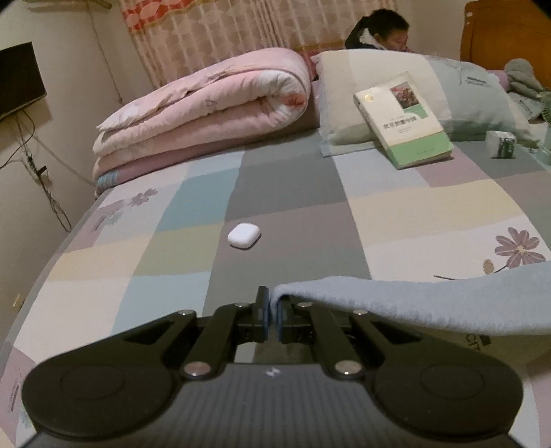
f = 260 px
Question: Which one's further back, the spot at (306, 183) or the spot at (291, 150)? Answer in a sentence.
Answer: When the spot at (306, 183) and the spot at (291, 150) are compared by camera distance, the farther is the spot at (291, 150).

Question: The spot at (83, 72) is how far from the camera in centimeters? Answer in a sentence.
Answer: The camera is separated from the spot at (83, 72) by 125.9cm.

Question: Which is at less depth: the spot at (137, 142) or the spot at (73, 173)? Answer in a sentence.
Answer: Of the spot at (137, 142) and the spot at (73, 173), the shallower in depth is the spot at (137, 142).

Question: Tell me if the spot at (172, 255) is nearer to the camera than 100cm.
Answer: yes

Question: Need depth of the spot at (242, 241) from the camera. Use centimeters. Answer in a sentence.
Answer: The distance from the camera to the spot at (242, 241) is 42.5cm.

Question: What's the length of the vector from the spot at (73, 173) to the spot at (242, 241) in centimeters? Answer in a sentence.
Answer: The estimated distance from the spot at (242, 241) to the spot at (73, 173) is 154.2cm.

